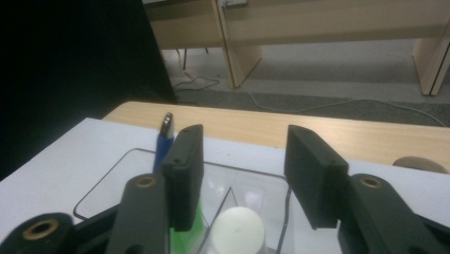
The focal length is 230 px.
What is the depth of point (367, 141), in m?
0.29
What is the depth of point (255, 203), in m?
0.24
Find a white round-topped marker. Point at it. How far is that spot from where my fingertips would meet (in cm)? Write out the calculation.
Where the fingertips would meet: at (242, 140), depth ~ 11.2 cm
White round-topped marker: at (238, 230), depth ~ 13.0 cm
Ahead = object depth - fingertip depth = 13.0 - 11.2 = 1.8 cm
Right of the fingertips ~ -0.1 cm
Down from the fingertips ~ 5.2 cm
Total distance = sqrt(ahead**2 + right**2 + down**2) = sqrt(1.8**2 + (-0.1)**2 + 5.2**2) = 5.5 cm
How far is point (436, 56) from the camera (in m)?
1.19
